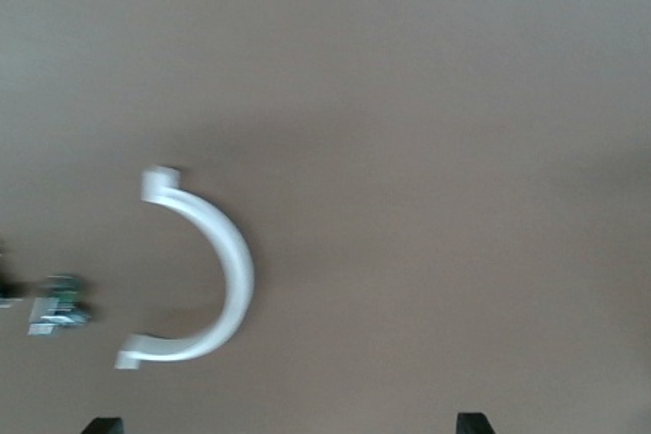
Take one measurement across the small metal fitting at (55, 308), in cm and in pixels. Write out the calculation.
Actual size ≈ 4.8 cm
Edge pixels: (50, 277), (59, 329)
Apparent size = sqrt((59 - 50)^2 + (329 - 277)^2) = 53 px
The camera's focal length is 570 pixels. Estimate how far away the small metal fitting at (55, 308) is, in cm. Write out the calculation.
Distance = focal length * actual size / apparent size = 570 * 4.8 / 53 = 51.6 cm
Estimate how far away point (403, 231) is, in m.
0.48
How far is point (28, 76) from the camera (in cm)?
45.3
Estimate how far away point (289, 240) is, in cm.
48.5
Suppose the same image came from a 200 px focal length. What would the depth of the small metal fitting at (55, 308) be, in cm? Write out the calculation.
Distance = focal length * actual size / apparent size = 200 * 4.8 / 53 = 18.1 cm
